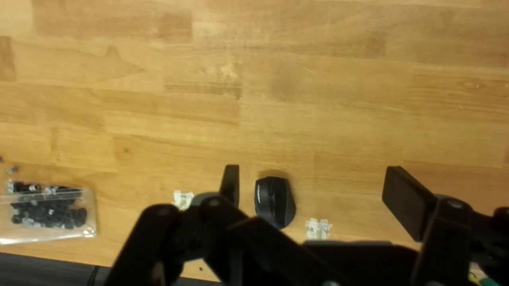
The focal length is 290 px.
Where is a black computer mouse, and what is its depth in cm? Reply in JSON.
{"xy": [274, 203], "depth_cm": 49.7}
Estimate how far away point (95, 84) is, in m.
0.51
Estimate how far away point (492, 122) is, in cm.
44.8
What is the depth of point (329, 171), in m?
0.50
